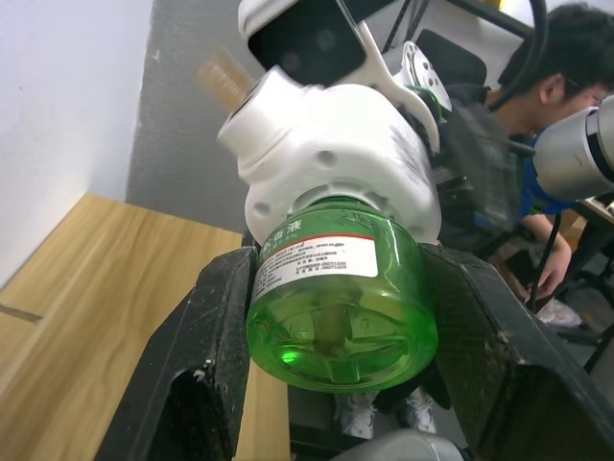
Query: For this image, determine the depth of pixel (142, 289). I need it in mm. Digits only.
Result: 428
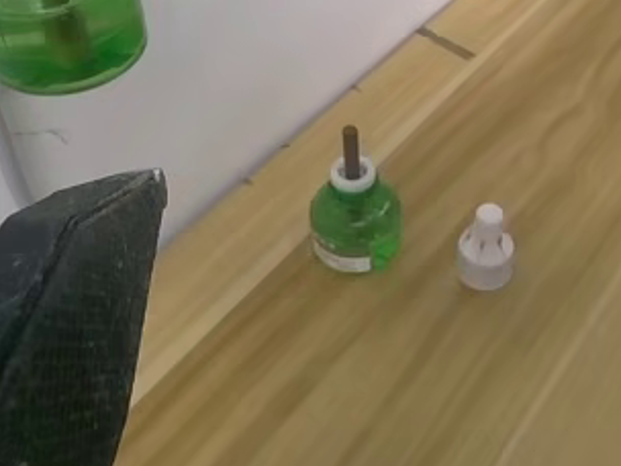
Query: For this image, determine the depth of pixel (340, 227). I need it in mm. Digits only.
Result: 389
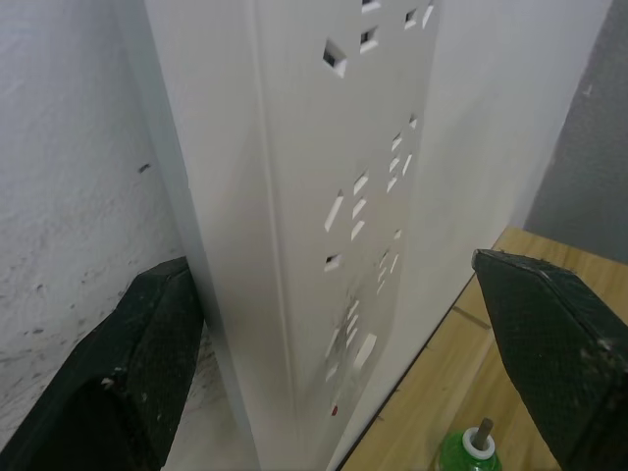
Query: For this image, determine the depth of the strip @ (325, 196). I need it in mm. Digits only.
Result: 83
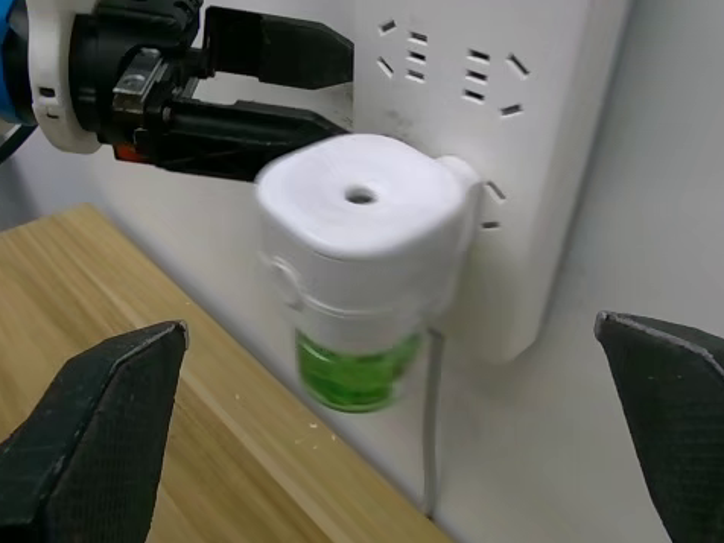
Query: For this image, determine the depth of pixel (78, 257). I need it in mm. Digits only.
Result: 538
